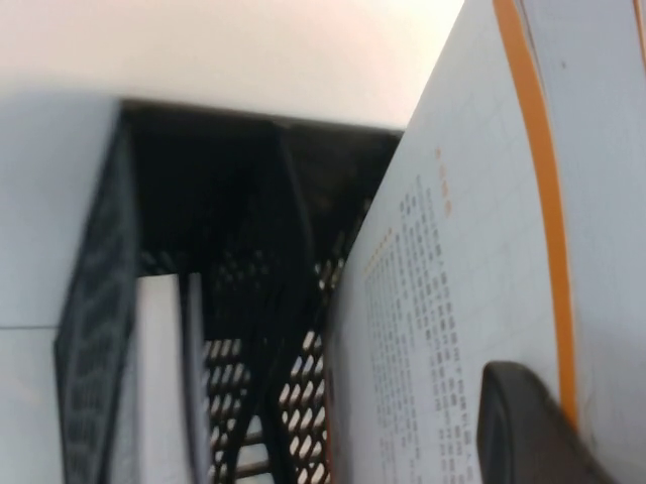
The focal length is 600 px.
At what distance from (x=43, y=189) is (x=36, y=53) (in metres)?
0.104

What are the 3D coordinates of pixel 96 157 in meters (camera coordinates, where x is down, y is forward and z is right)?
(-0.050, 0.351, -0.131)

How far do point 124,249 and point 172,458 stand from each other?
0.102 m

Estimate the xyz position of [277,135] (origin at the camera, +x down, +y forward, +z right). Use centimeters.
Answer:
(-6.4, 35.4, -2.8)

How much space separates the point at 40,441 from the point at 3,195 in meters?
0.218

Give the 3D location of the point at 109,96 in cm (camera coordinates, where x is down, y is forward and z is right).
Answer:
(-7.7, 31.7, -11.2)

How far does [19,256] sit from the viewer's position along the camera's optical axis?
420 millimetres

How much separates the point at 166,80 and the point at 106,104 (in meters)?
0.034

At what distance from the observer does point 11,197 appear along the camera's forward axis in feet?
1.200

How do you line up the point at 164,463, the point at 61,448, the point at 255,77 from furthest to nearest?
the point at 61,448 > the point at 255,77 > the point at 164,463

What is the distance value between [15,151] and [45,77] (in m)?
0.059

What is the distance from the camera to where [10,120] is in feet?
1.030

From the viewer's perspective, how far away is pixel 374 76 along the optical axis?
0.359 meters

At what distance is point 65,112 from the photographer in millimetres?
319

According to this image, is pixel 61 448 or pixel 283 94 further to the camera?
pixel 61 448

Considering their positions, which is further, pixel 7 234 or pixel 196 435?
pixel 7 234

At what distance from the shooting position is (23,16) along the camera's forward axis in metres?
0.267

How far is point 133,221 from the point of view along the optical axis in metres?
0.281

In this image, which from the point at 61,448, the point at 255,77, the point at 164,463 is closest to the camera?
the point at 164,463

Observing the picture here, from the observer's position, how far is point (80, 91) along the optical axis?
31.0 centimetres

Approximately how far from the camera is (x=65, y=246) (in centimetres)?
42.1

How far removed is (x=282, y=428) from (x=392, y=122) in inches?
9.63

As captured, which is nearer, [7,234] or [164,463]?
[164,463]
